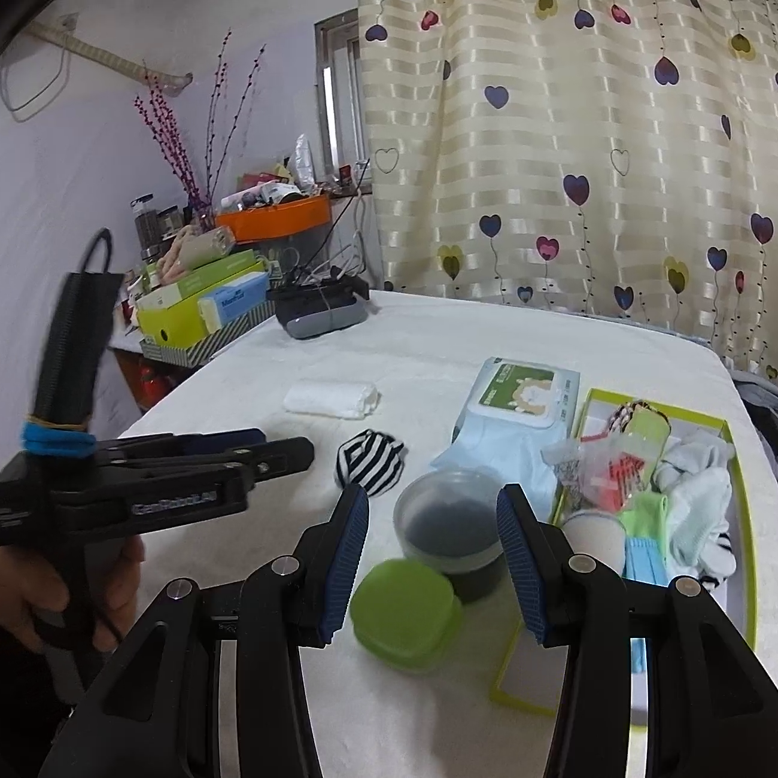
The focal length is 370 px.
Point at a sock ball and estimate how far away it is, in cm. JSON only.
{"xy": [368, 464], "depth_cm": 28.4}
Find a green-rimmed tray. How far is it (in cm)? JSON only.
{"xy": [737, 479], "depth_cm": 22.1}
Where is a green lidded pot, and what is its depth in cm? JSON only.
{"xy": [407, 623], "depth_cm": 14.8}
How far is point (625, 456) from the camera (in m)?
0.18
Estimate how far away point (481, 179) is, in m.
0.60
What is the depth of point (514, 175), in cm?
59.5
